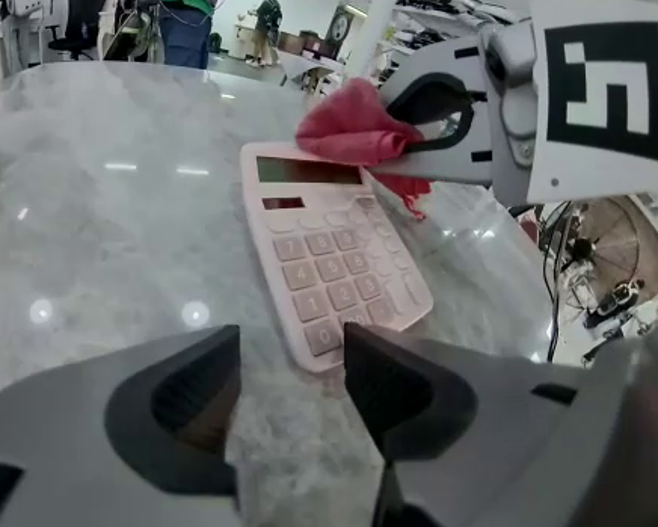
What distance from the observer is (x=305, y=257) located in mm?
132

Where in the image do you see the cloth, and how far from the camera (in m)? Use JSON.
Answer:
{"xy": [358, 130], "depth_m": 0.138}

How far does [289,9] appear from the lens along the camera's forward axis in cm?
266.5

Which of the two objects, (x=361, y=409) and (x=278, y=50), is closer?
(x=361, y=409)

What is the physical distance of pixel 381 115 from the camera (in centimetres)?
13.1

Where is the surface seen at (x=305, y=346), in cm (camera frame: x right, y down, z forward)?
(-1.0, 4.0, 11.0)

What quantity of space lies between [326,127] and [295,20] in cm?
533.2

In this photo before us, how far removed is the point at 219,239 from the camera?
0.137m

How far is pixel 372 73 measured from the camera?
204.0 centimetres

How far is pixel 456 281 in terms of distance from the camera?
22.9cm

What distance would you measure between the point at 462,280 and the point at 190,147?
311 mm

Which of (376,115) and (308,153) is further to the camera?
(308,153)

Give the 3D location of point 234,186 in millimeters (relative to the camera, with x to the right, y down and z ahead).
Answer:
(-78, -63, 172)

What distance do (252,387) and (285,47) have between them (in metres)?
2.035

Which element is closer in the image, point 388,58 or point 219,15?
point 388,58

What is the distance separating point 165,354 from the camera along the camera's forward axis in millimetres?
61

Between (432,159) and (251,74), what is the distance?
13.880 ft

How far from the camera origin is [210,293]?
0.380 ft
